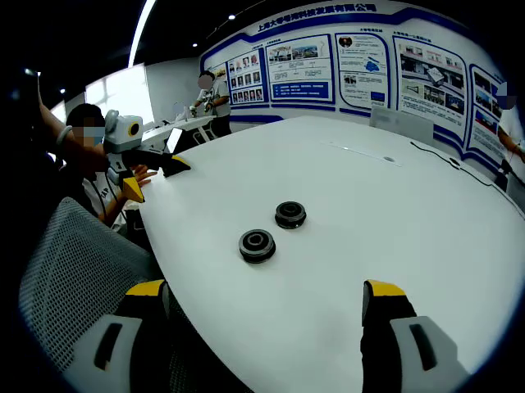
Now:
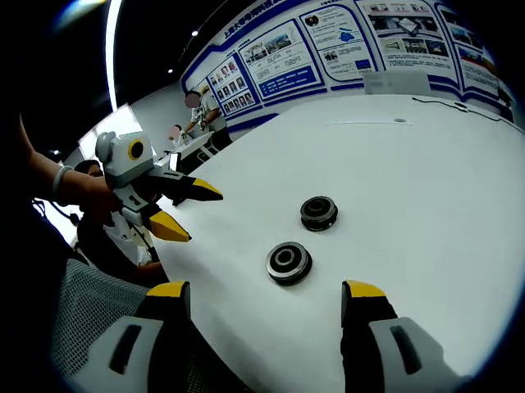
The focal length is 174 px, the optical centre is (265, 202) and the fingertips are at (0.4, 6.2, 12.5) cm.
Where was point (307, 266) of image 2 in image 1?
[270, 251]
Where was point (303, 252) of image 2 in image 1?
[270, 240]
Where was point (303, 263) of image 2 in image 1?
[268, 248]
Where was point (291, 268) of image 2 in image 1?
[258, 248]
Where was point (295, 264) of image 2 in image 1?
[262, 246]
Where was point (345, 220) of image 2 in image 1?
[312, 226]
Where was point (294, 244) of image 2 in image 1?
[265, 232]
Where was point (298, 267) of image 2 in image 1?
[264, 249]
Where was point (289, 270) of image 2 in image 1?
[257, 250]
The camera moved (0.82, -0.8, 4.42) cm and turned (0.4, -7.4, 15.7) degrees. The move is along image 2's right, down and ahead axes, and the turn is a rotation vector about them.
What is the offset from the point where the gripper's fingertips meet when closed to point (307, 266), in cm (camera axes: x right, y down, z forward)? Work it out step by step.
Match in image 1: (270, 251)
Lens distortion: too large to triangulate
Estimated depth ≈ 14.8 cm
Right of the camera ≈ 3.8 cm
Down from the camera ≈ 5.9 cm
From the fingertips = (right, down, depth) - fingertips = (3.8, 5.9, 14.8) - (0.4, 6.2, 12.5) = (3.4, -0.3, 2.3) cm
Between the fingers? no
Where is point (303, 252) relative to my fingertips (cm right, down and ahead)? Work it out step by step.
Match in image 1: (270, 240)
Lens distortion: too large to triangulate
Estimated depth ≈ 15.4 cm
Right of the camera ≈ 3.5 cm
Down from the camera ≈ 4.7 cm
From the fingertips = (right, down, depth) - fingertips = (3.5, 4.7, 15.4) - (0.4, 6.2, 12.5) = (3.1, -1.5, 2.9) cm
Between the fingers? no
